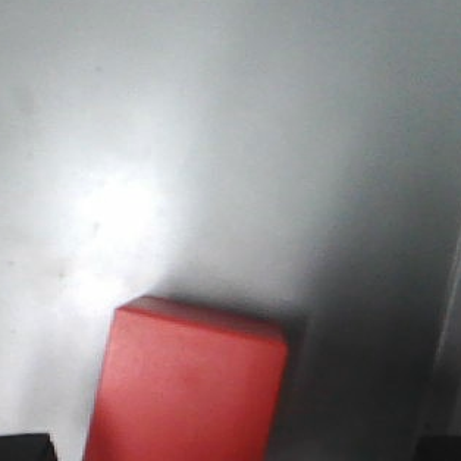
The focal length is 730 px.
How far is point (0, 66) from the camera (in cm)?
17.9
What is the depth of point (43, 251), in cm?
18.1
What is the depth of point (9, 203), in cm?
18.2
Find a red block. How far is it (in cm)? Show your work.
Position in the image: (190, 375)
Opposite edges: (99, 382), (271, 422)
Apparent size = sqrt((271 - 99)^2 + (422 - 382)^2) = 177 px
Real size: about 3.5 cm
Distance from the camera = focal length * real size / apparent size = 730 * 3.5 / 177 = 14.4 cm
